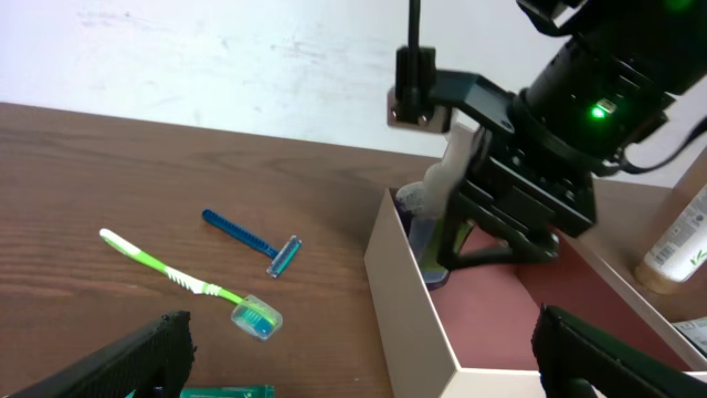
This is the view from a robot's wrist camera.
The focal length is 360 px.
Calculate the gripper-frame translation, excluding approach, that aligns the gripper with the box @ (455,330).
Options: 94 mm left / 186 mm down | 94 mm left / 186 mm up | 94 mm right / 186 mm down | 94 mm right / 186 mm up
94 mm right / 186 mm down
sideways move needed to align with the blue handle @ (212,217)?
Options: 153 mm left | 153 mm right
153 mm left
How far is it, along the gripper's heading, from the fingertips to the green toothbrush @ (256,318)?
Options: 146 mm | 46 mm | 82 mm | 26 mm
146 mm
Is the green toothbrush @ (256,318) right of the gripper or left of it?
Options: left | right
left
